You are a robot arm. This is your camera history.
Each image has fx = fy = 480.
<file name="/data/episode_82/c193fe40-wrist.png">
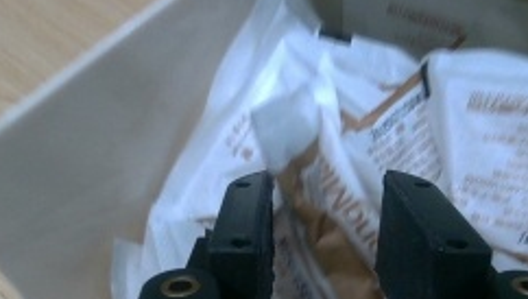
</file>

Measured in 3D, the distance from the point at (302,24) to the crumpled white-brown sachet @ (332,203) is 57 mm.
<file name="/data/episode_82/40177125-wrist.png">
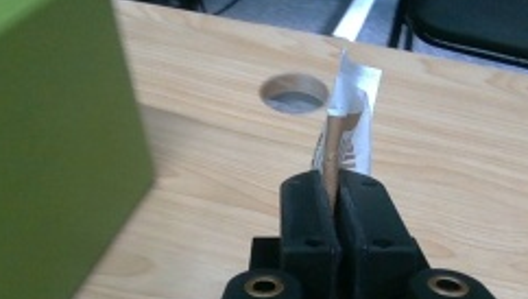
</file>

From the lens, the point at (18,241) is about 184 mm away.
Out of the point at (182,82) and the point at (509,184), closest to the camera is the point at (509,184).
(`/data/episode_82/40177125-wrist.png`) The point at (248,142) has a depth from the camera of 307 mm.
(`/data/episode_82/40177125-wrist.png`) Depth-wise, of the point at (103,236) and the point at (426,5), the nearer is the point at (103,236).
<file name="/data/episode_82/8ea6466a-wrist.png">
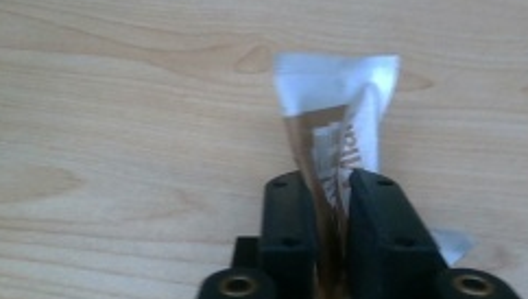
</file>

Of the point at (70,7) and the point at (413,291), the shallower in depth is the point at (413,291).
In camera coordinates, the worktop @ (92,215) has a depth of 129 mm.
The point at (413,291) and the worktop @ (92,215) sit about 90 mm from each other.
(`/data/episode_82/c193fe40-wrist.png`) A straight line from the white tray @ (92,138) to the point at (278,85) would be 51 mm long.
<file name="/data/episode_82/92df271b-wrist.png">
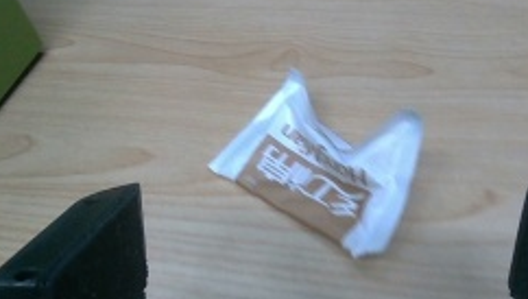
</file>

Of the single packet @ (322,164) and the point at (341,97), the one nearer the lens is the single packet @ (322,164).
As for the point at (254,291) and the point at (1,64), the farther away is the point at (1,64).
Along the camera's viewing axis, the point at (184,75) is 204 mm out.
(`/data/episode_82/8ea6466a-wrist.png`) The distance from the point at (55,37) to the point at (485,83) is 149 mm.
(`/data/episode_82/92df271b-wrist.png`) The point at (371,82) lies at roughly 185 mm from the camera.
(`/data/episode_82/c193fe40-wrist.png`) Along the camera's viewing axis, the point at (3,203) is 93 mm out.
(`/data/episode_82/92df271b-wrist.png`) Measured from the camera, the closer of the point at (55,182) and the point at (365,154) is the point at (365,154).
